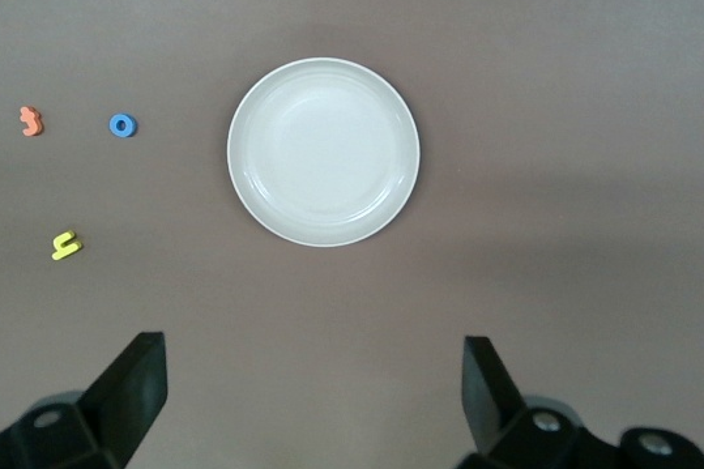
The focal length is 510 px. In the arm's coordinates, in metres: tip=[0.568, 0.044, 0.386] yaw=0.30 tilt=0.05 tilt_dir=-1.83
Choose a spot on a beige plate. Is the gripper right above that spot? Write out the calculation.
Beige plate: at (323, 152)
Where the gripper would land: (348, 160)
Offset right in the picture ~ -0.027 m
Offset up in the picture ~ 0.010 m
Picture right, in the arm's axes = (cos(yaw), sin(yaw)) = (cos(0.30), sin(0.30)) = (0.955, 0.296)
Picture up, in the arm's axes = (-sin(yaw), cos(yaw)) = (-0.296, 0.955)
Move = offset right * picture right + offset up * picture up = -0.027 * (0.955, 0.296) + 0.010 * (-0.296, 0.955) = (-0.029, 0.002) m
Goal = tip + move = (0.568, 0.044) + (-0.029, 0.002) = (0.539, 0.046) m
Distance to move = sqrt((-0.029)**2 + 0.002**2) = 0.029 m
Lined up (within 0.02 m)? 0.029 >= 0.02, so no
